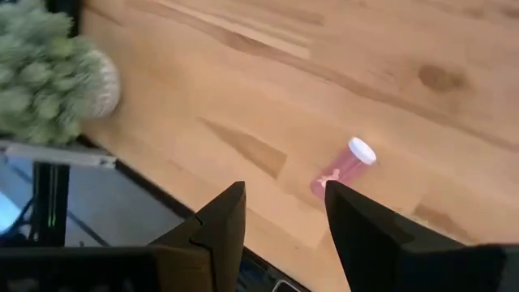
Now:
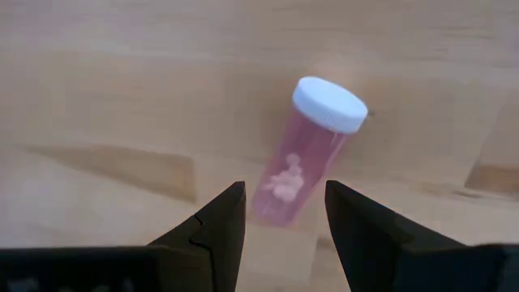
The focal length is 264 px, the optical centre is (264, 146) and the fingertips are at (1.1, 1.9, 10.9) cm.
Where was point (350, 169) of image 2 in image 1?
[361, 184]
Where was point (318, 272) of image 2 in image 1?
[325, 245]
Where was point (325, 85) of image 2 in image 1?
[362, 142]
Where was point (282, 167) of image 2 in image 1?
[329, 173]
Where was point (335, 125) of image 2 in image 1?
[363, 160]
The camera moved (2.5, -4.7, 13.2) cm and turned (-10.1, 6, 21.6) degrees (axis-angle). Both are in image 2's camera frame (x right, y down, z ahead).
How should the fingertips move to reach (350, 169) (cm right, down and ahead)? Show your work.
Match in image 1: (361, 184)
Lens distortion: small
With the camera's turn undone = (361, 184) rotated by (10.1, -6, -21.6) degrees = (330, 106)
Parallax in y = 106 - 169 = -63 px
Pixels from centre = 106 - 146 = -40 px
Depth = (focal length * move down - pixels from centre * move ahead) / parallax = (264 * (-4.7) - (-40) * 13.2) / (-63) = (-1240.8 - (-528)) / (-63) = -712.8 / (-63) = 11.3 cm
Right of the camera = (x - centre x) * depth / focal length = (350 - 264) * 11.3 / 264 = 3.7 cm
Down from the camera = (y - centre y) * depth / focal length = (169 - 146) * 11.3 / 264 = 1.0 cm
Offset = (right, down, depth) - fingertips = (3.7, 1.0, 11.3) - (1.1, 1.9, 10.9) = (2.6, -0.9, 0.4) cm
Between the fingers? maybe
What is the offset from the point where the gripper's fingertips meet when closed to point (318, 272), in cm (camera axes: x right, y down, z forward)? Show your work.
Match in image 1: (325, 245)
Lens distortion: small
With the camera's turn undone = (325, 245) rotated by (10.1, -6, -21.6) degrees = (317, 172)
Parallax in y = 172 - 272 = -100 px
Pixels from centre = 172 - 146 = 26 px
Depth = (focal length * move down - pixels from centre * move ahead) / parallax = (264 * (-4.7) - 26 * 13.2) / (-100) = (-1240.8 - 343.2) / (-100) = -1584 / (-100) = 15.8 cm
Right of the camera ≈ 3.2 cm
Down from the camera ≈ 7.7 cm
Offset = (right, down, depth) - fingertips = (3.2, 7.7, 15.8) - (1.1, 1.9, 10.9) = (2.1, 5.8, 4.9) cm
Between the fingers? no
